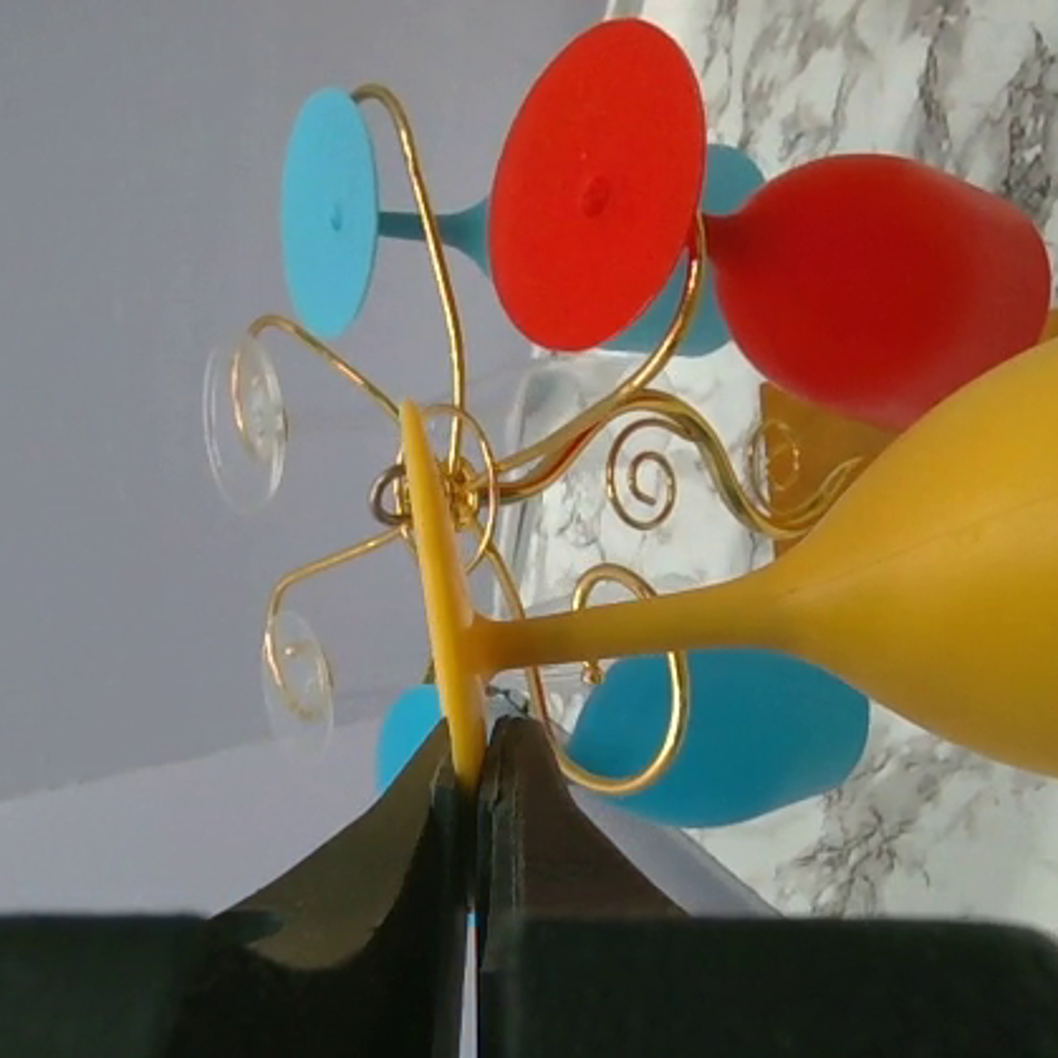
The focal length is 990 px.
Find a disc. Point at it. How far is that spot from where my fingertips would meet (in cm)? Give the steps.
Where the fingertips would meet: pixel (486, 740), depth ≈ 14.9 cm
Disc: pixel (332, 175), depth ≈ 31.3 cm
Forward = object depth - fingertip depth = 31.3 - 14.9 = 16.4 cm
Right of the fingertips ≈ -5.7 cm
Down from the fingertips ≈ -15.9 cm
Total distance = √(forward² + right² + down²) = √(16.4² + (-5.7)² + (-15.9)²) = 23.5 cm
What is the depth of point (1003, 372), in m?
0.15
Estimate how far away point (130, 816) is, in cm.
68.7
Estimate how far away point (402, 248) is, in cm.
68.3
